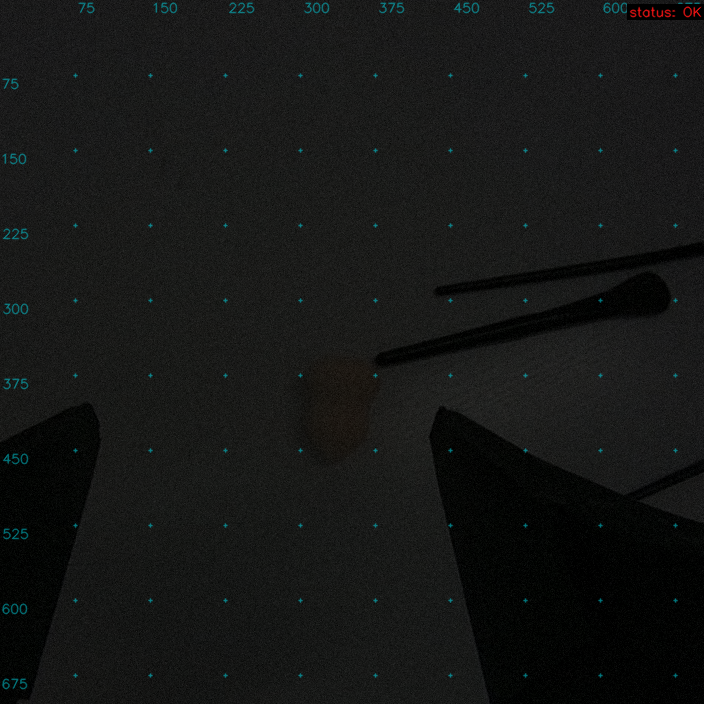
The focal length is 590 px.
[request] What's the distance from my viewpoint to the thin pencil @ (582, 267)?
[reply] 34.1 cm
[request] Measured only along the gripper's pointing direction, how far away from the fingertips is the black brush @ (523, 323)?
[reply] 14.1 cm
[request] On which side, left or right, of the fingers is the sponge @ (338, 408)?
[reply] Right
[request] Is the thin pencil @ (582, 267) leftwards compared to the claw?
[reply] No
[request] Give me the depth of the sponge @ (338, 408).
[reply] 30.5 cm
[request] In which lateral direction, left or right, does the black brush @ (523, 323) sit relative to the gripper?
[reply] Right
